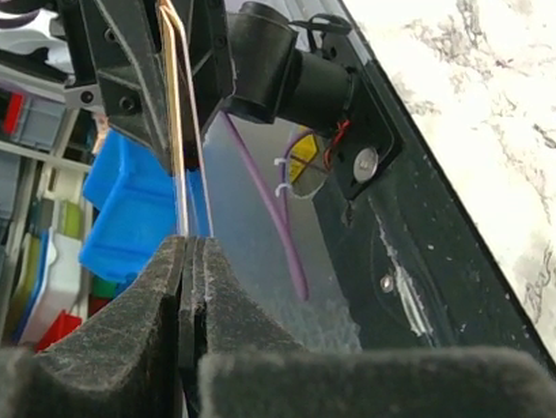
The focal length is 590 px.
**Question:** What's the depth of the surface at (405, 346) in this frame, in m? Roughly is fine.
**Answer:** It's 0.41 meters away.

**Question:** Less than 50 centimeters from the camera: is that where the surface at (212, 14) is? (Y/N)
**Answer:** Y

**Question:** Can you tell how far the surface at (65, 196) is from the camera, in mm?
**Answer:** 2524 millimeters or so.

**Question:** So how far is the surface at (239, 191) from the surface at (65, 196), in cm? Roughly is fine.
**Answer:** roughly 202 centimeters

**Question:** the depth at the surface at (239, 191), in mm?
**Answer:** Approximately 710 millimeters.

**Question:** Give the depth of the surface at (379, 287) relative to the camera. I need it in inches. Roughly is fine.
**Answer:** I'd estimate 17 inches.

